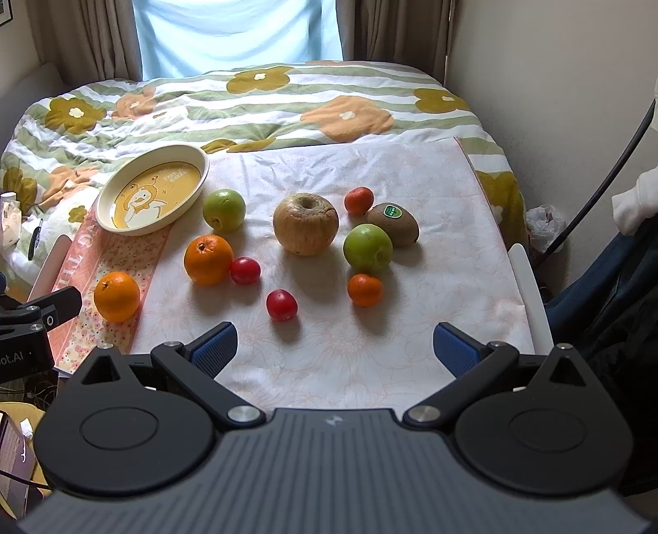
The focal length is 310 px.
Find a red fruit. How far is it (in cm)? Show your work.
Position in the image: (282, 304)
Edges: (274, 290), (287, 320)
Size in the image = sqrt((287 - 274)**2 + (320 - 290)**2) = 33 px
True size ~ 3.3 cm
Distance = focal length * true size / size in the image = 310 * 3.3 / 33 = 31.0 cm
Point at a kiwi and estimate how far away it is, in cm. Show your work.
Position in the image: (391, 217)
Edges: (375, 205), (415, 242)
Size in the image = sqrt((415 - 375)**2 + (242 - 205)**2) = 54 px
True size ~ 6.4 cm
Distance = focal length * true size / size in the image = 310 * 6.4 / 54 = 36.7 cm
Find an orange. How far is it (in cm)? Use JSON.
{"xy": [209, 254], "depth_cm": 31.1}
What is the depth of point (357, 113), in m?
0.914
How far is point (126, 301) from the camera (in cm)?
28.1
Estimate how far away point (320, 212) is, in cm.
32.5
